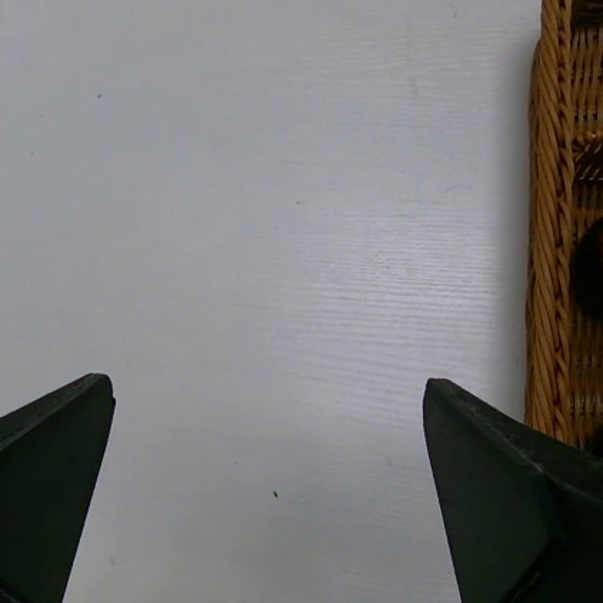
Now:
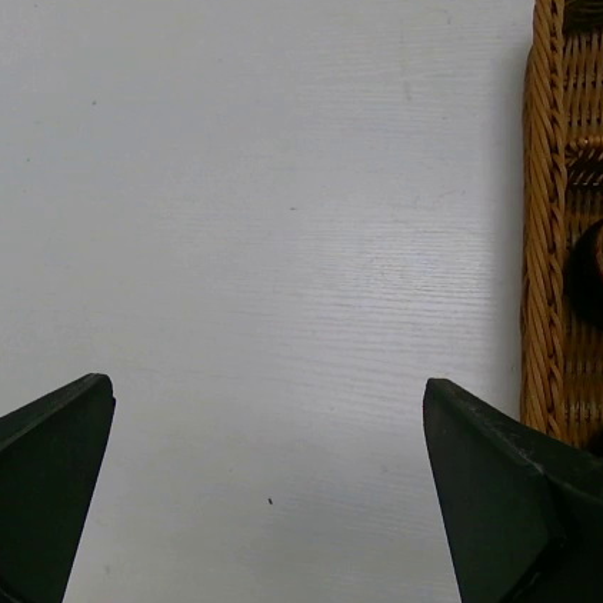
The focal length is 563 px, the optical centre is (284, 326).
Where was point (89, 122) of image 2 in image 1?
[94, 115]
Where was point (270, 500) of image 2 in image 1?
[276, 494]
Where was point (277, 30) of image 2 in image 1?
[283, 24]
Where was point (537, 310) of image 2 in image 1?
[544, 304]
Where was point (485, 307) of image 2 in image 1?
[490, 302]
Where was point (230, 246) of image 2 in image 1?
[236, 239]
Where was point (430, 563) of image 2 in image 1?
[435, 556]
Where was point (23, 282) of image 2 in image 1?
[28, 275]
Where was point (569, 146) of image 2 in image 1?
[576, 140]
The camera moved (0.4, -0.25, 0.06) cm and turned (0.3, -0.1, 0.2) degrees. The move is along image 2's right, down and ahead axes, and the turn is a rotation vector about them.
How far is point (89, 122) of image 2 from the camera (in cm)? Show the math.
In image 1: (94, 115)
Lens distortion: small
Corrected for the turn = (94, 115) rotated by (-0.3, 0.1, -0.2) degrees = (95, 119)
Disparity in x = 95 − 89 = 6 px, too small to triangulate
Depth ≈ 42.5 cm
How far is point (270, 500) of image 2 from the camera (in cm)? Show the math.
In image 1: (276, 494)
Lens distortion: small
Corrected for the turn = (276, 494) rotated by (-0.3, 0.1, -0.2) degrees = (278, 497)
Disparity in x = 278 − 270 = 8 px, too small to triangulate
Depth ≈ 34.6 cm
